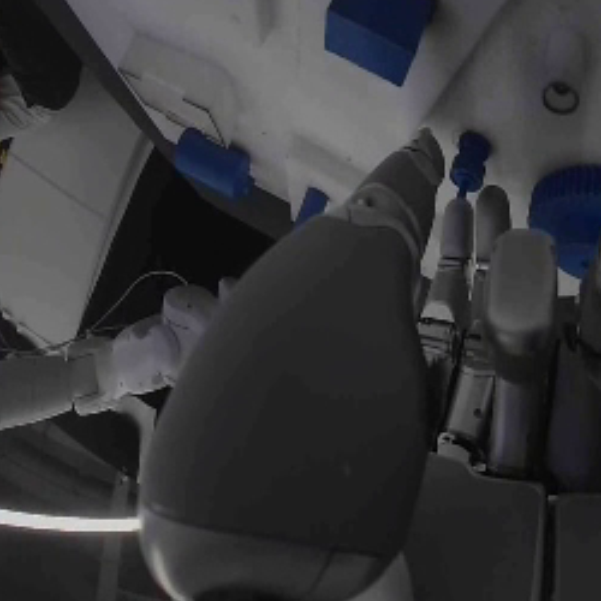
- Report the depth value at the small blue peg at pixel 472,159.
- 0.109 meters
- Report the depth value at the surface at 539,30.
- 0.056 meters
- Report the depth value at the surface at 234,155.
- 0.251 meters
